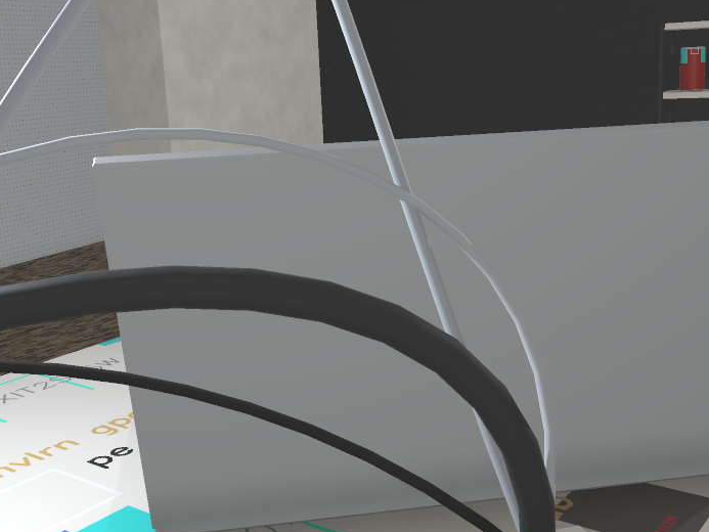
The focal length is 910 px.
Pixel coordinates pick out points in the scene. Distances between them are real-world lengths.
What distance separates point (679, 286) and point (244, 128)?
1.555 meters

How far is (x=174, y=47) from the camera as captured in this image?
175.3 cm

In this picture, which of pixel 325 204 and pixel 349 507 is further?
pixel 349 507

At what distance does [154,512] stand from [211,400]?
17.2 centimetres

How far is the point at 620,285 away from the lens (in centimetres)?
44.8

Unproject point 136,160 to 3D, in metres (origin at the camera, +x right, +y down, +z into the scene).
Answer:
(-0.090, -0.044, 0.374)

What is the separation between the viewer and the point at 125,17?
69.78 inches

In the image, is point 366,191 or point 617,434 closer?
point 366,191

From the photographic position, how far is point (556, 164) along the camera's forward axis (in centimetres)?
40.4

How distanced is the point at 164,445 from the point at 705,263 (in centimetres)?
28.4

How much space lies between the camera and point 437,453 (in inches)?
19.34

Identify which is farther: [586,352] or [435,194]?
[586,352]

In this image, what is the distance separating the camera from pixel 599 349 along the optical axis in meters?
0.468

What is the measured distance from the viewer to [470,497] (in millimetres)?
514

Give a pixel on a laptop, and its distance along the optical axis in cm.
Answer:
(568, 242), 42.9 cm

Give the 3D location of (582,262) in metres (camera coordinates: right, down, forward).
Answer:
(0.109, -0.002, 0.436)

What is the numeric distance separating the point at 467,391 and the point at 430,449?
20.0cm

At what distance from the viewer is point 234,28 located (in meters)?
1.878
